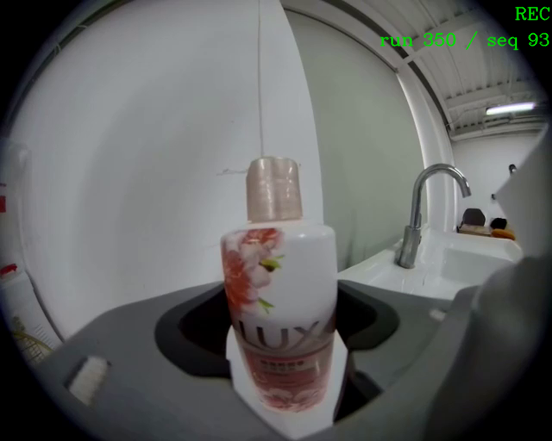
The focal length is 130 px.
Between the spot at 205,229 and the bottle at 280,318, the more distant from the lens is the spot at 205,229.
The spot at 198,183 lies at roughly 14 cm from the camera.
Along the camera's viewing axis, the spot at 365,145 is 42 cm out.
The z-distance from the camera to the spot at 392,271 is 24 cm.
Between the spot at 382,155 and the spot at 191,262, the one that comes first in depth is the spot at 191,262.
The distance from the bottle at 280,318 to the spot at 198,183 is 16 cm.
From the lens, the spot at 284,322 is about 6 cm away.
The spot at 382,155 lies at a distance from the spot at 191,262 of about 76 cm.
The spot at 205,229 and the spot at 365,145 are 60 cm apart.
